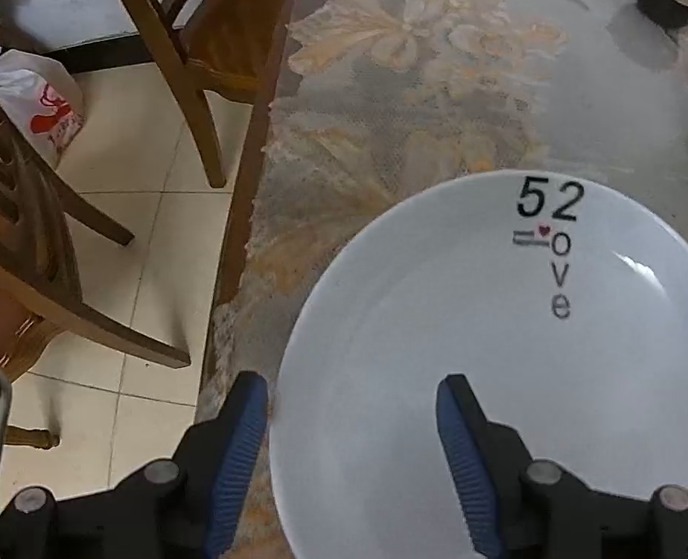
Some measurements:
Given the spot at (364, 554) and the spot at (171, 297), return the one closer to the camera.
spot at (364, 554)
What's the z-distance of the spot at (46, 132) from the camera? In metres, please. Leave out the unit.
1.022
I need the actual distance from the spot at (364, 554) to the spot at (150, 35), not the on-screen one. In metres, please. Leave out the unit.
0.738
